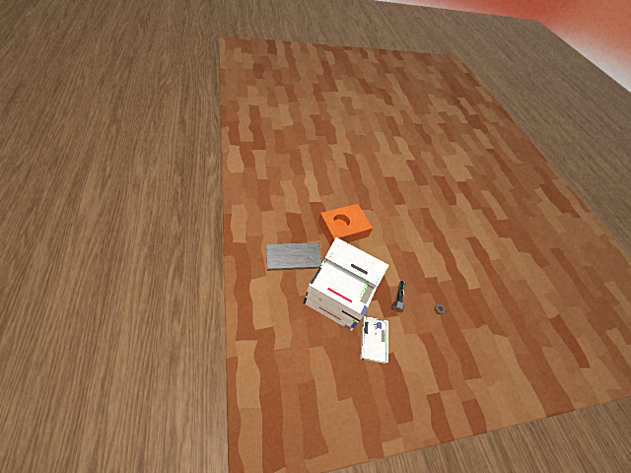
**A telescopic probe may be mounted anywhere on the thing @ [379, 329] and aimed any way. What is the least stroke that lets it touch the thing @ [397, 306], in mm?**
29 millimetres

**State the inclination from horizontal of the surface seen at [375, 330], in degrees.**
0°

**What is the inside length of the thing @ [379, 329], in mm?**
67 millimetres

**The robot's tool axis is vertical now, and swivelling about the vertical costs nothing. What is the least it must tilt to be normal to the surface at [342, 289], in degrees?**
0°

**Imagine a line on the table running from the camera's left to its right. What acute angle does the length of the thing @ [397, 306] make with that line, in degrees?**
71°

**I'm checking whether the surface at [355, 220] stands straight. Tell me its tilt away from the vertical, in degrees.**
89°

